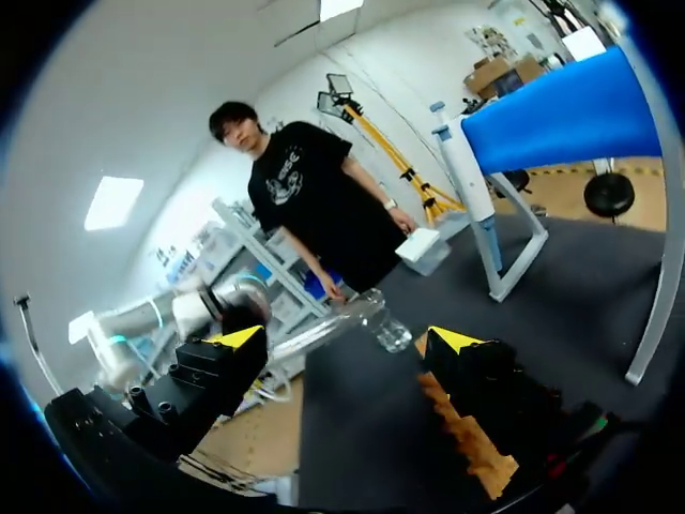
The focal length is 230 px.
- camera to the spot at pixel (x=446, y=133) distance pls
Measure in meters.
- about 0.21 m
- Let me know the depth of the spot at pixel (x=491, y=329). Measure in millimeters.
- about 281 mm
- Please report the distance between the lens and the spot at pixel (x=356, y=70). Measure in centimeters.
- about 207 cm
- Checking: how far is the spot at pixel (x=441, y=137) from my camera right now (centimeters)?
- about 21 cm
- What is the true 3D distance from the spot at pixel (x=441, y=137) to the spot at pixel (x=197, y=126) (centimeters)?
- about 247 cm
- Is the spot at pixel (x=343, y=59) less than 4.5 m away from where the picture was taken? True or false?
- true
